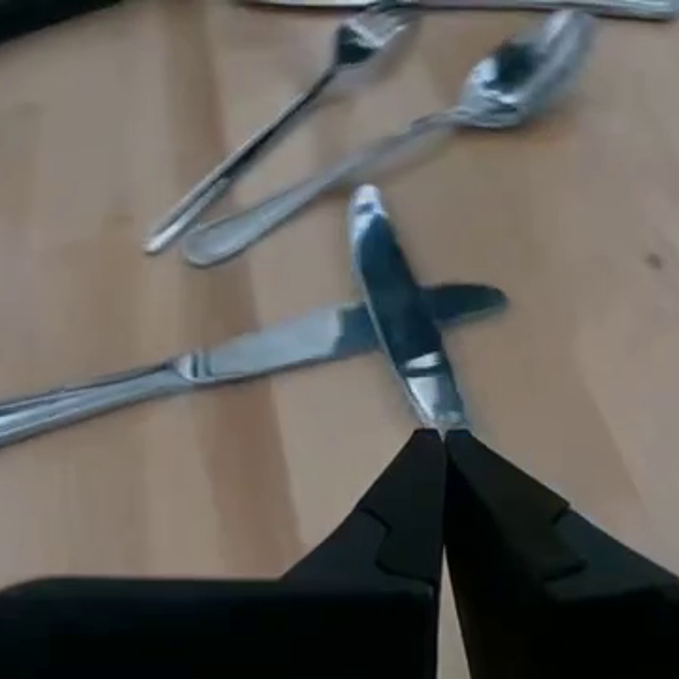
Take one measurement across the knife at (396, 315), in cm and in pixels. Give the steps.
Physical span ≈ 1.9 cm
Endpoints: (374, 325), (426, 302)
Apparent span = √((426 − 374)² + (325 − 302)²) = 57 px
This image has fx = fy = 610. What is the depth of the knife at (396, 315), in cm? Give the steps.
Depth = focal length × physical span ÷ apparent span = 610 × 1.9 ÷ 57 = 20.3 cm
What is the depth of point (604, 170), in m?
0.220
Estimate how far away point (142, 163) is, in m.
0.277
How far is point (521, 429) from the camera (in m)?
0.177
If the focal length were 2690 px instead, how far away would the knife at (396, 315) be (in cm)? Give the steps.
Depth = focal length × physical span ÷ apparent span = 2690 × 1.9 ÷ 57 = 89.7 cm
